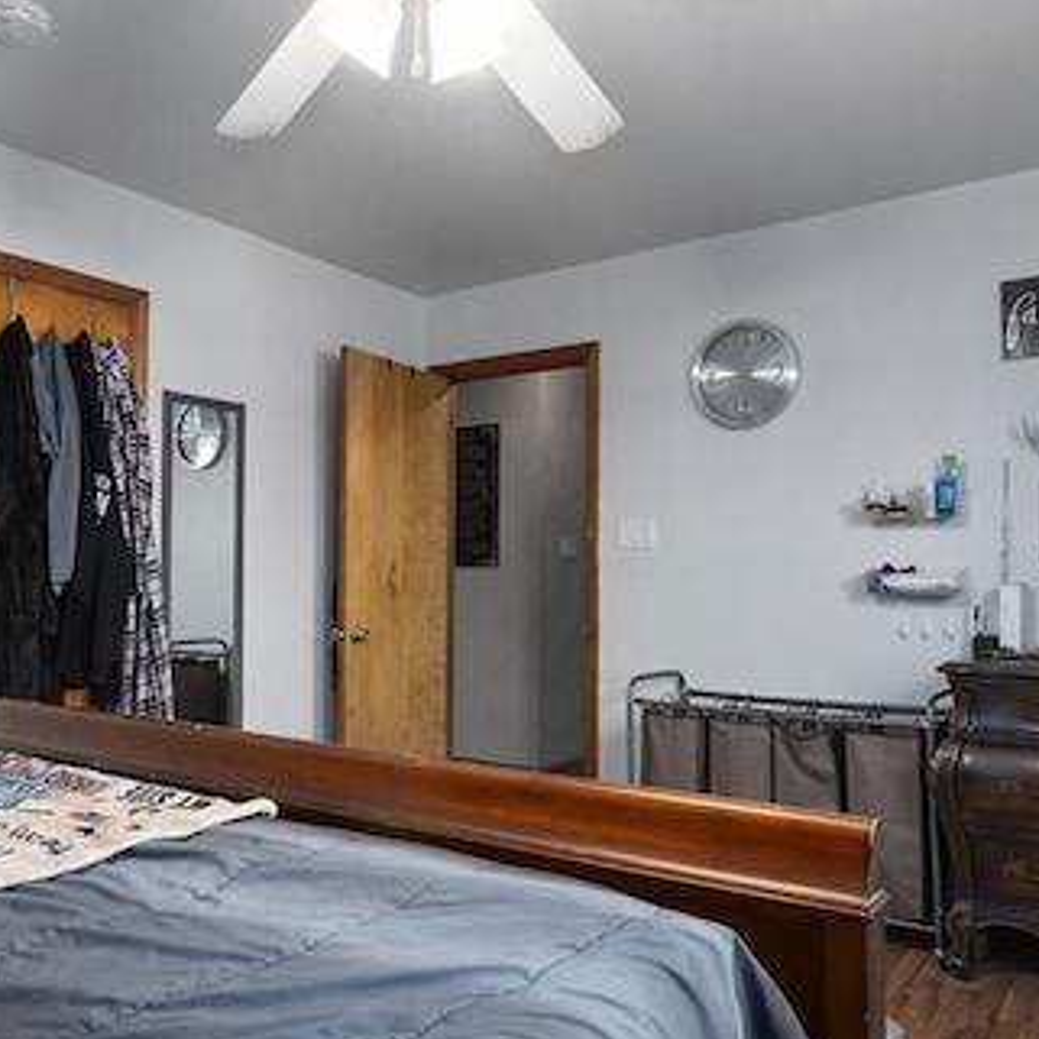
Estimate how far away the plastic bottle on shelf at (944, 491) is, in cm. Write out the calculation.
Edges: (946, 453), (946, 521)
Physical size: about 22.0 cm
Size in the image = 521 - 453 = 68 px
Focal length: about 920 px
Depth = focal length * physical size / size in the image = 920 * 22.0 / 68 = 297.6 cm
